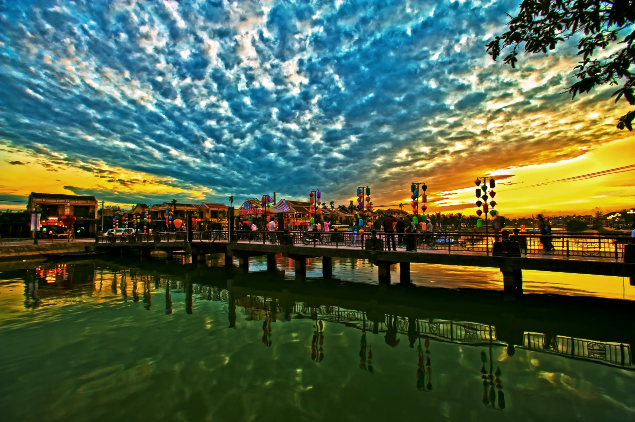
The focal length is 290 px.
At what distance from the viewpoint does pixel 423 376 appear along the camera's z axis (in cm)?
664

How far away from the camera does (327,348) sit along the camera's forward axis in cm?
826

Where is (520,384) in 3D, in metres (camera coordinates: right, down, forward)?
(4.43, 3.79, 6.23)

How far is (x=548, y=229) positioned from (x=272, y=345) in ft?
51.1

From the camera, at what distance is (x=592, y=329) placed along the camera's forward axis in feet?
30.9

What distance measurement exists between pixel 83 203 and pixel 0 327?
6031 cm

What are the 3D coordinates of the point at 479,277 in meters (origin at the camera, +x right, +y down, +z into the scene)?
(10.91, 4.47, 19.25)

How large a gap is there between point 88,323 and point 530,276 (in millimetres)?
24198

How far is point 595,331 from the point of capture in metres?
9.28

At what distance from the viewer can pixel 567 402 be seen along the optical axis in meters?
5.53

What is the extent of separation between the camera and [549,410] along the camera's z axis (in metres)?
5.29

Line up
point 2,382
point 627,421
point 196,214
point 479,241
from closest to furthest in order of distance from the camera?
point 627,421
point 2,382
point 479,241
point 196,214

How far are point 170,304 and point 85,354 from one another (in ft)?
18.4

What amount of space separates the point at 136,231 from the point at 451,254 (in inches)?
2160

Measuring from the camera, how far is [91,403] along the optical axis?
5613 millimetres

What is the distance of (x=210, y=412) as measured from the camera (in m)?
5.30

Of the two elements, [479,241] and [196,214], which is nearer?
[479,241]

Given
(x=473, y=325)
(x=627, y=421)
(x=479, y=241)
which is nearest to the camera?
(x=627, y=421)

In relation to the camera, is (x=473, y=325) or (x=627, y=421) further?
(x=473, y=325)

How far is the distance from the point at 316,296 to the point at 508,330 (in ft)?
26.8

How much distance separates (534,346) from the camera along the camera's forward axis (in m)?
8.35

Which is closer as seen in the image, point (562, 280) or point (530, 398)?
point (530, 398)

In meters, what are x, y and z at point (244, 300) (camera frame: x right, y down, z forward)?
(-3.61, 4.43, 14.05)
